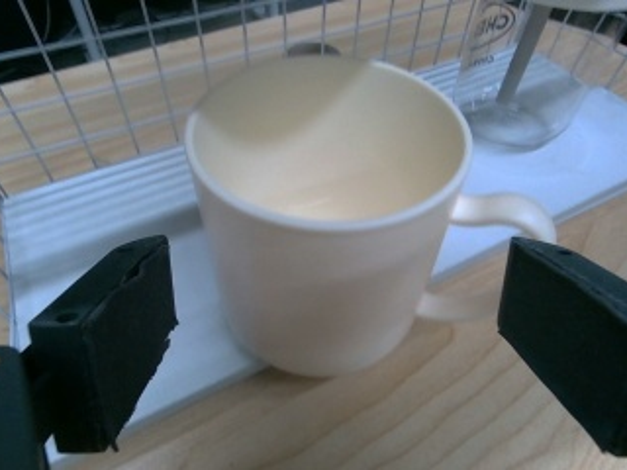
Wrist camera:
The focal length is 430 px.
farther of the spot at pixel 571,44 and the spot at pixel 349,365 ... spot at pixel 571,44
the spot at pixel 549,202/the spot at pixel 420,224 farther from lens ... spot at pixel 549,202
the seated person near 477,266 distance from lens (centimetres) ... Seated person not visible.
